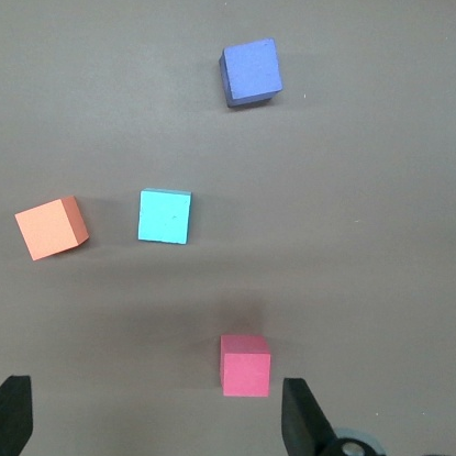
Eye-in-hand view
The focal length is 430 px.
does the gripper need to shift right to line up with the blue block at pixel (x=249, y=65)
Yes
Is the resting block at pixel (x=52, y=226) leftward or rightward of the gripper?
Left
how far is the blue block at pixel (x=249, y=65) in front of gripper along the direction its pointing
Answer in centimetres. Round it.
34 centimetres
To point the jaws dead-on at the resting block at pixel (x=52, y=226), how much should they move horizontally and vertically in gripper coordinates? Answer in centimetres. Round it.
Left by 15 centimetres, up by 3 centimetres
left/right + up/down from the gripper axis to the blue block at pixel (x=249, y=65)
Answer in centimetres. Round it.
Right by 8 centimetres, up by 22 centimetres
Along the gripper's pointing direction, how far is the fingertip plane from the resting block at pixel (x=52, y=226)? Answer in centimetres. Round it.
35 centimetres
